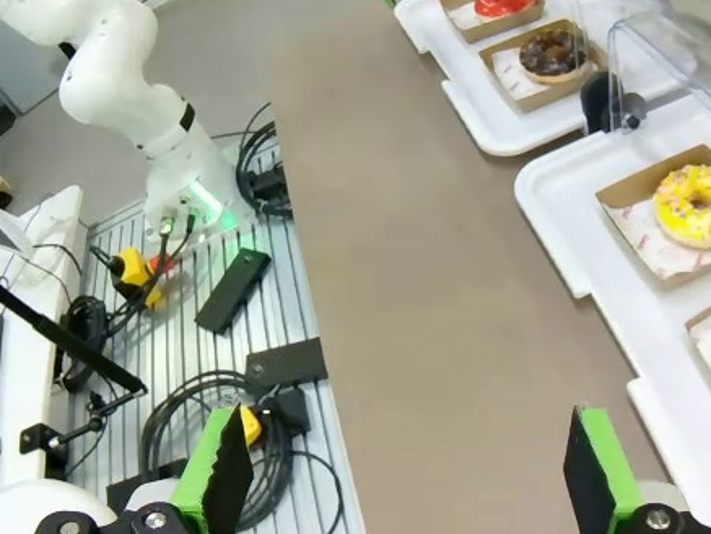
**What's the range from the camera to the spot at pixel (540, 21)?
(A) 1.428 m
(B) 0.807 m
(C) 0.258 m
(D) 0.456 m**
(B) 0.807 m

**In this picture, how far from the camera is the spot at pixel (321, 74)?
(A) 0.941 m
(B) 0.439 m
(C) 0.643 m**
(A) 0.941 m

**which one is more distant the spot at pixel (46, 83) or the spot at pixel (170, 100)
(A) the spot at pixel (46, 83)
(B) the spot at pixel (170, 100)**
(A) the spot at pixel (46, 83)

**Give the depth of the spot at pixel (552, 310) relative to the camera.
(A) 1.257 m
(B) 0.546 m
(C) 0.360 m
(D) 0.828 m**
(B) 0.546 m

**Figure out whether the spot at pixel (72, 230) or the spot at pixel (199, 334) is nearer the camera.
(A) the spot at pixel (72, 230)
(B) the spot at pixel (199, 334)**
(B) the spot at pixel (199, 334)

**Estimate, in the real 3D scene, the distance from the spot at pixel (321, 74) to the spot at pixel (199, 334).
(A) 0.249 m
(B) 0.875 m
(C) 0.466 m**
(C) 0.466 m

